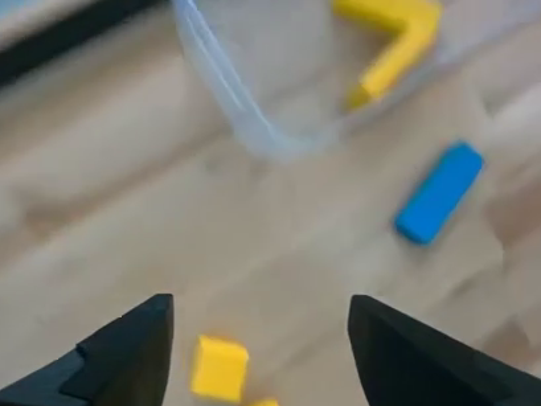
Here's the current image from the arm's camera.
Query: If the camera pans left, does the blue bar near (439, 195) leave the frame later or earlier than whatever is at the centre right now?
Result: Earlier
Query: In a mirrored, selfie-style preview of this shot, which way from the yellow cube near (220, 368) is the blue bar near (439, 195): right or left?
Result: Left
